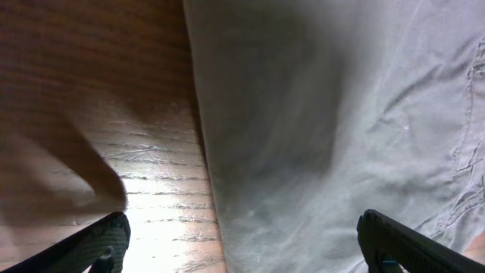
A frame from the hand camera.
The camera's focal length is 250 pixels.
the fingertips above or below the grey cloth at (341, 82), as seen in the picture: below
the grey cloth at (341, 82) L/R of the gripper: right
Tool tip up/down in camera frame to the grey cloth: up
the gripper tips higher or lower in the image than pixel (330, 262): higher
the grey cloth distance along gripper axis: 5 cm
